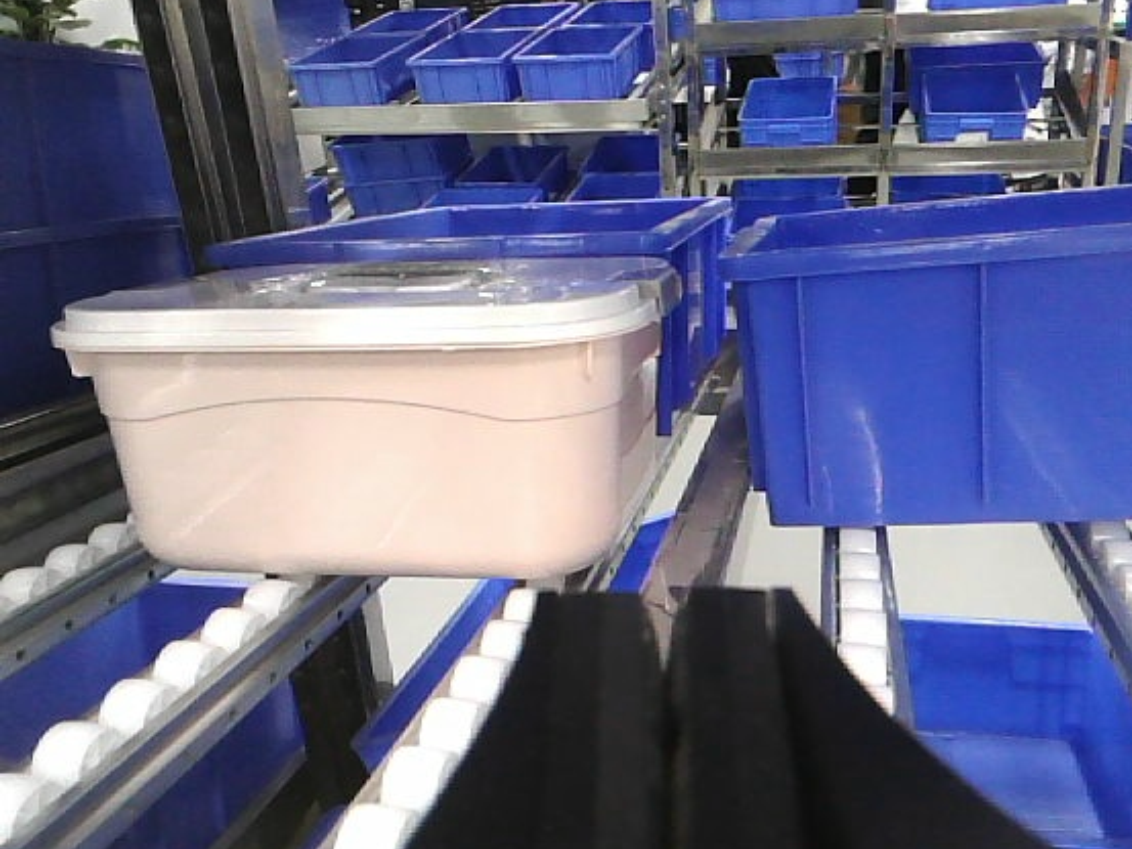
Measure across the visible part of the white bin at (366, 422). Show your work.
Real size ≈ 28.7 cm
Endpoints: (111, 429), (654, 415)
Apparent size = √((654 − 111)² + (429 − 415)²) = 543 px
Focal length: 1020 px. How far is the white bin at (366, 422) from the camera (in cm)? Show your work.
Distance from the camera = focal length × real size ÷ apparent size = 1020 × 28.7 ÷ 543 = 53.9 cm
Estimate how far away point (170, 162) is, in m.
0.93
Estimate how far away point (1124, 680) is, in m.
0.49
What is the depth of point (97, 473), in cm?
74.7
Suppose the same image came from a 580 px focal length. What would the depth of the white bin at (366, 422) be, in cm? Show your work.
Distance from the camera = focal length × real size ÷ apparent size = 580 × 28.7 ÷ 543 = 30.7 cm
